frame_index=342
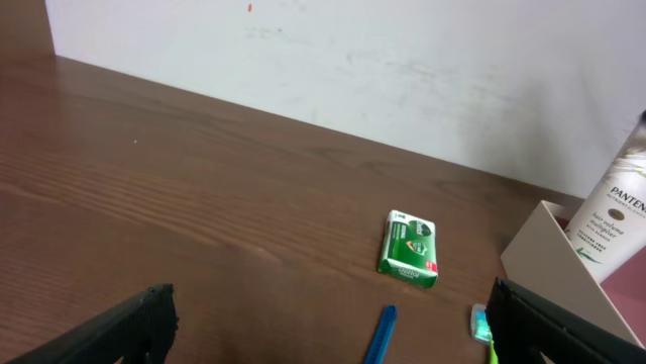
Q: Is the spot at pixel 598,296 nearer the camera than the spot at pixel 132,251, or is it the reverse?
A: spot at pixel 598,296
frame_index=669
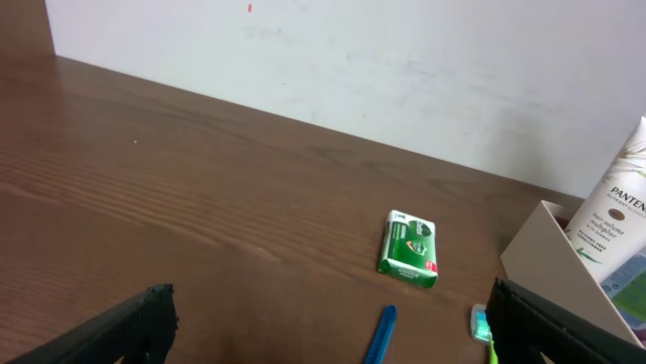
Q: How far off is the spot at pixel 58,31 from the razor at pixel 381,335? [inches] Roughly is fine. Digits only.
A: 29
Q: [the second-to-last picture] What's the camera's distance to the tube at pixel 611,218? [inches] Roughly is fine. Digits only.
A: 11
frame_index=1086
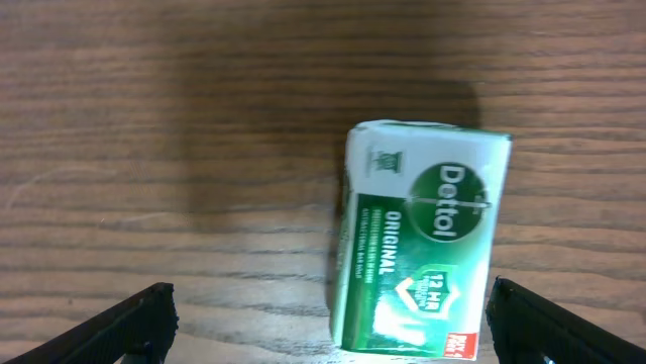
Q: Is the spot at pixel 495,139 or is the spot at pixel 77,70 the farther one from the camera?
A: spot at pixel 77,70
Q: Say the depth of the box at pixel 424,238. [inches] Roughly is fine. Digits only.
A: 4
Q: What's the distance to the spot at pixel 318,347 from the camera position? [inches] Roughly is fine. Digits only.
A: 6
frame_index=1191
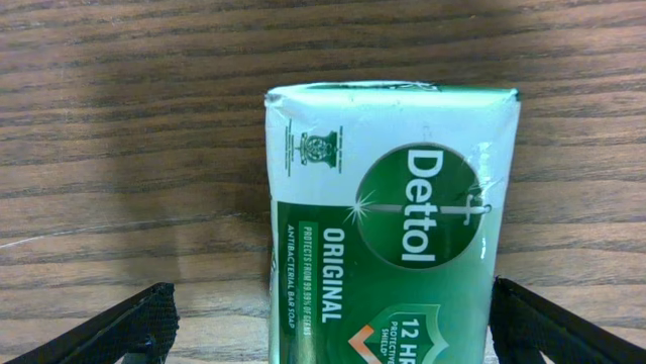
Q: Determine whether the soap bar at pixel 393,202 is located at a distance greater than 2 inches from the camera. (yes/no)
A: yes
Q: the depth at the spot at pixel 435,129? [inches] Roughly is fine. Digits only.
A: 3
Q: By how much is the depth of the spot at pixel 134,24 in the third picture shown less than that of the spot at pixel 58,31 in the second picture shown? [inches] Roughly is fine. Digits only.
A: 18
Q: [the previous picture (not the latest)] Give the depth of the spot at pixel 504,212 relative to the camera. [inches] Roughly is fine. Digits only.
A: 6
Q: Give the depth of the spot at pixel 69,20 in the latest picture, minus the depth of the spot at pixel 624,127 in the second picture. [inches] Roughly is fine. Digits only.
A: -18
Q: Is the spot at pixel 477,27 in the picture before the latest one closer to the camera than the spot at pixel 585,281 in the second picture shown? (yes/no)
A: yes
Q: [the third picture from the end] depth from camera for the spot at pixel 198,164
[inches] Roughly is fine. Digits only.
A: 17
